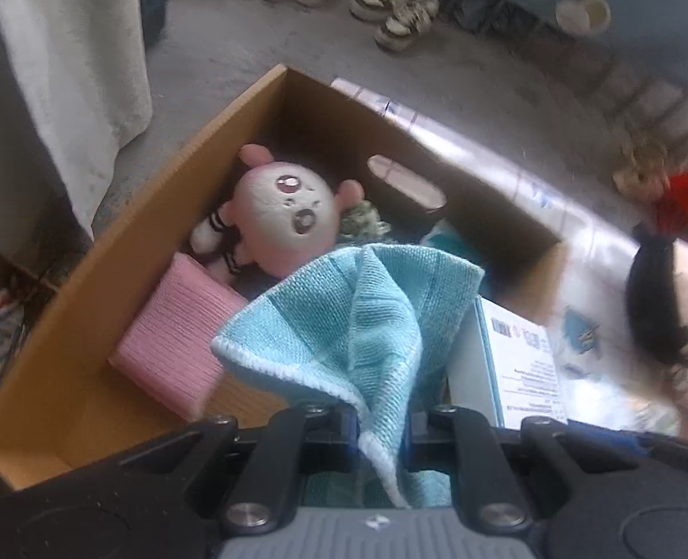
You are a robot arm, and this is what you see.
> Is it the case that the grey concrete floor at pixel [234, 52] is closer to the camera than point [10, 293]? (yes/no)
no
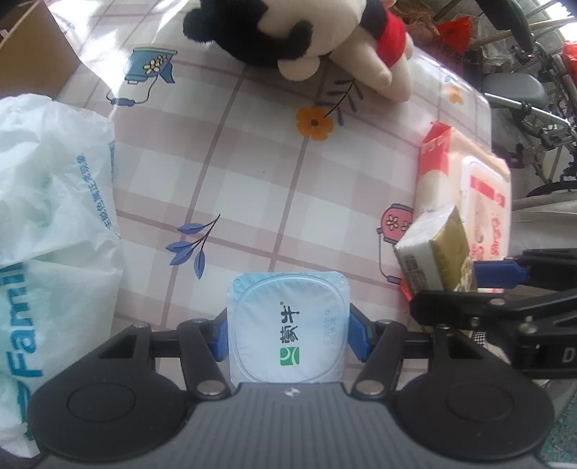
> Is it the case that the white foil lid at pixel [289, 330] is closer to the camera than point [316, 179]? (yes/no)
yes
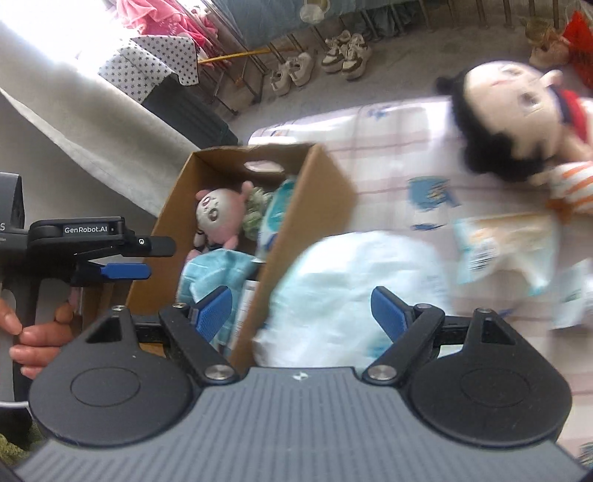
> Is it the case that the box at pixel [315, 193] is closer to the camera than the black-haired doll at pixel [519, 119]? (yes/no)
no
